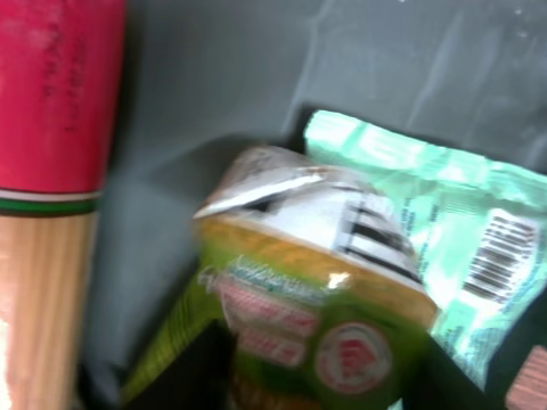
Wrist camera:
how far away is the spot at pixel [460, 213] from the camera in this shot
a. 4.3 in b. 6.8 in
a
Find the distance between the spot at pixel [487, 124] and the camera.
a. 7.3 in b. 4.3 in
b
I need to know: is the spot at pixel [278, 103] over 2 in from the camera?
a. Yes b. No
a
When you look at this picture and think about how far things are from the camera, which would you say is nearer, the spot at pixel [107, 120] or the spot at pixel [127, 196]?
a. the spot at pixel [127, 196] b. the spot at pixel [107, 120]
b
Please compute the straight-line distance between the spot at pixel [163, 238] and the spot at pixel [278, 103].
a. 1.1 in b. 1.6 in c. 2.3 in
c
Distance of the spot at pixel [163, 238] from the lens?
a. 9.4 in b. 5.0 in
b
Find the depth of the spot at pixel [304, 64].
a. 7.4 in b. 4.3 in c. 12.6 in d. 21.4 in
b
